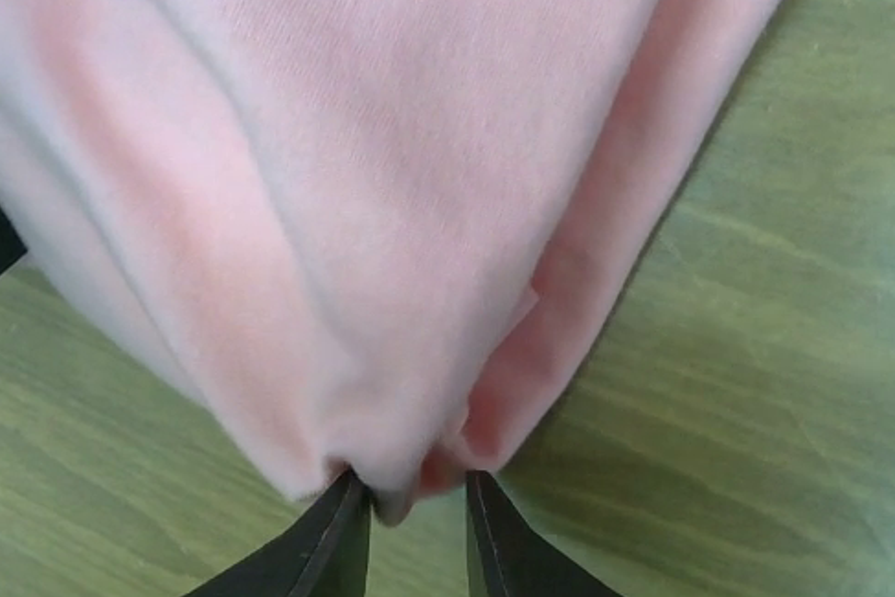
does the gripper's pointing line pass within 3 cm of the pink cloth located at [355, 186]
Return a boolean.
false

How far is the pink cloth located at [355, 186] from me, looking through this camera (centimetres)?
approximately 12.8 cm

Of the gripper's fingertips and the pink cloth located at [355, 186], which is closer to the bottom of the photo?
the gripper's fingertips

